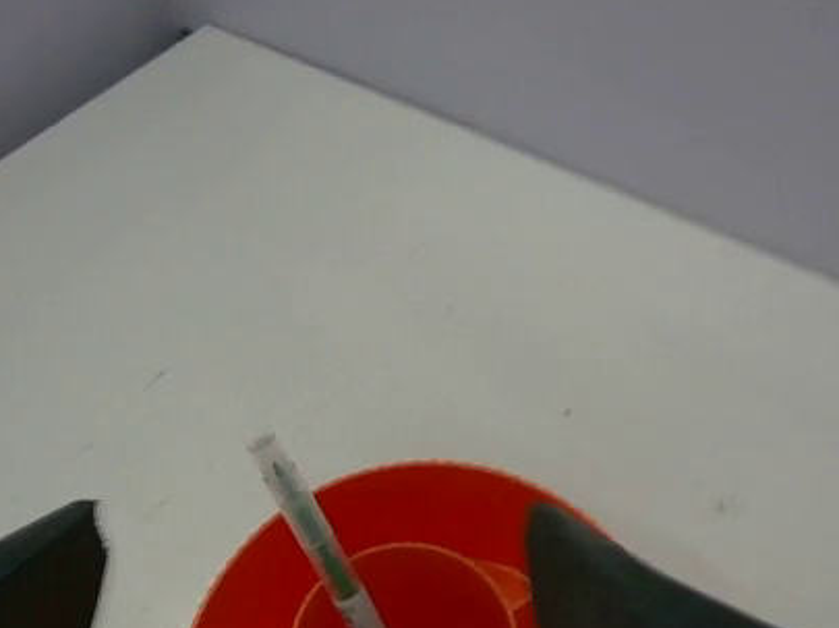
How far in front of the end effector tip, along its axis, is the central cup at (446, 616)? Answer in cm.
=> 4
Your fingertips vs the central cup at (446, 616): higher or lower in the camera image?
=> higher
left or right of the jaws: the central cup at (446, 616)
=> right
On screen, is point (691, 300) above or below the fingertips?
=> above
